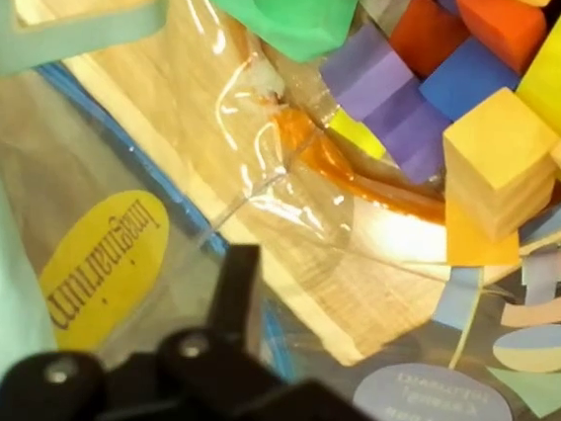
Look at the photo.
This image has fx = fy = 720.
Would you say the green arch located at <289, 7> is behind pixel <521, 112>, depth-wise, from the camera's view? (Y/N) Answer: Y.
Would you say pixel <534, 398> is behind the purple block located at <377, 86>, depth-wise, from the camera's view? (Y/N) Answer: N.
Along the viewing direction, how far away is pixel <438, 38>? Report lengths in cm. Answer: 37.9 cm.
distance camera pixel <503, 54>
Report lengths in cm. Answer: 32.6 cm.
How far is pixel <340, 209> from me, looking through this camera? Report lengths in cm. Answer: 45.6 cm.
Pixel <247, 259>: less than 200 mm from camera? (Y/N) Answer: Y.
